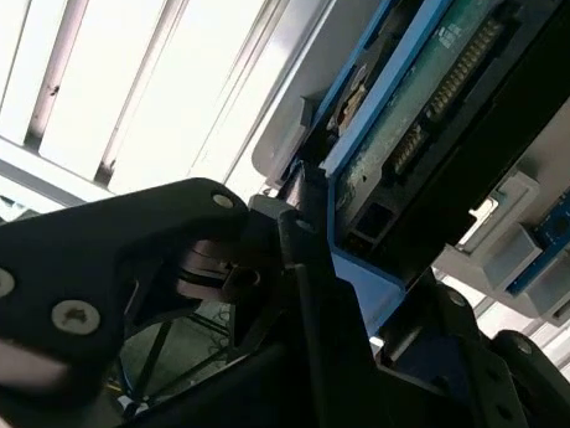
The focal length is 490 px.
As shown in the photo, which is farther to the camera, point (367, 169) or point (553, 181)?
point (553, 181)

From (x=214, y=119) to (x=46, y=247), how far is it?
195mm

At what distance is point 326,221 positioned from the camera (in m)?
0.13

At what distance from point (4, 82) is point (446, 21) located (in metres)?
0.23

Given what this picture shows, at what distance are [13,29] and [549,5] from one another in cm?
24.6

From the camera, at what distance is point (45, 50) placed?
25.5 cm

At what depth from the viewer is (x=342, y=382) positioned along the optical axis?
7.2 centimetres

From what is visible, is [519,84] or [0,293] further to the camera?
[519,84]

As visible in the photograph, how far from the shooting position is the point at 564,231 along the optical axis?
249 millimetres

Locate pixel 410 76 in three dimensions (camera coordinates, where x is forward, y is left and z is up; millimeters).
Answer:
(133, -34, 37)

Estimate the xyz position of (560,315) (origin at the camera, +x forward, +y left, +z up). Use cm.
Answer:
(26.9, -15.9, -5.8)

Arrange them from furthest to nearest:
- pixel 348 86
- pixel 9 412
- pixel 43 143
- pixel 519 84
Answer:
pixel 43 143 → pixel 348 86 → pixel 519 84 → pixel 9 412

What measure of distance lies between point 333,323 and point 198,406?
0.091ft

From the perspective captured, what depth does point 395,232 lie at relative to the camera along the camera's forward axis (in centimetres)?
11.6

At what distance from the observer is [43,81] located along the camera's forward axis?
263 millimetres

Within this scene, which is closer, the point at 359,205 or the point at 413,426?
the point at 413,426

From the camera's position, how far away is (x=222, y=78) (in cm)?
25.3

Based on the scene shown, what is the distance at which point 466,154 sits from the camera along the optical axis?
0.10 meters

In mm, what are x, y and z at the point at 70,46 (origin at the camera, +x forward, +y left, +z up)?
(254, 106, 82)

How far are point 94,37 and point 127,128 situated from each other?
4.6cm

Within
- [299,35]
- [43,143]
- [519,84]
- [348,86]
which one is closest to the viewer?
[519,84]

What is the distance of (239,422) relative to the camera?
6.8 centimetres

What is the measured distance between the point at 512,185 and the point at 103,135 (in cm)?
21.8
